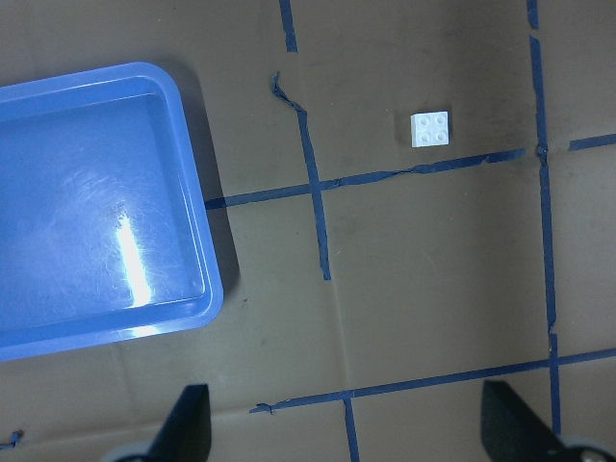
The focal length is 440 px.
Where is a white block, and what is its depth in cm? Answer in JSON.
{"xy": [428, 125], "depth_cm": 43.1}
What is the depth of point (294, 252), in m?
0.47
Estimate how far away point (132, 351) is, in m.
0.49
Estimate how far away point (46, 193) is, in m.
0.46
